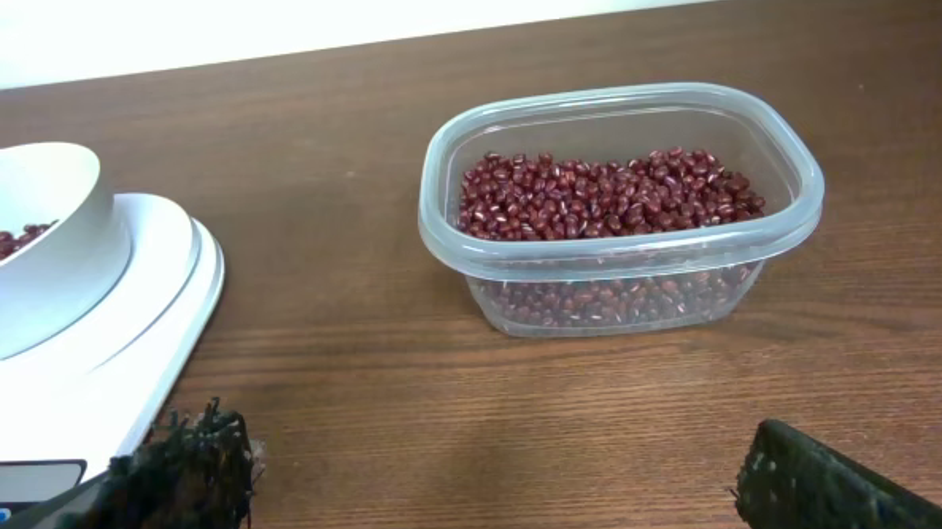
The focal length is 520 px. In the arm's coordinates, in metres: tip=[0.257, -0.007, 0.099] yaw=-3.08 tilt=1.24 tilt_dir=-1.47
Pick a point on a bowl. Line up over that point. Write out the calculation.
Bowl: pixel (61, 272)
Where the gripper would land: below the picture
Gap right in the picture ≈ -0.193 m
Gap up in the picture ≈ 0.105 m
Picture right, in the arm's axes = (cos(yaw), sin(yaw)) = (cos(-3.08), sin(-3.08)) = (-0.998, -0.062)
Picture up, in the arm's axes = (-sin(yaw), cos(yaw)) = (0.062, -0.998)
Move = gap right × picture right + gap up × picture up = -0.193 × (-0.998, -0.062) + 0.105 × (0.062, -0.998) = (0.199, -0.093) m
Goal = tip + move = (0.257, -0.007) + (0.199, -0.093) = (0.456, -0.100) m
Distance to move = √(0.199² + (-0.093)²) = 0.220 m
Lined up already (within 0.02 m)? 0.220 ≥ 0.02, so no
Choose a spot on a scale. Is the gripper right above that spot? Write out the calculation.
Scale: pixel (86, 383)
Where the gripper would land: below the picture
Gap right in the picture ≈ -0.195 m
Gap up in the picture ≈ 0.079 m
Picture right, in the arm's axes = (cos(yaw), sin(yaw)) = (cos(-3.08), sin(-3.08)) = (-0.998, -0.062)
Picture up, in the arm's axes = (-sin(yaw), cos(yaw)) = (0.062, -0.998)
Move = gap right × picture right + gap up × picture up = -0.195 × (-0.998, -0.062) + 0.079 × (0.062, -0.998) = (0.200, -0.067) m
Goal = tip + move = (0.257, -0.007) + (0.200, -0.067) = (0.457, -0.074) m
Distance to move = √(0.200² + (-0.067)²) = 0.211 m
Lined up (within 0.02 m)? 0.211 ≥ 0.02, so no
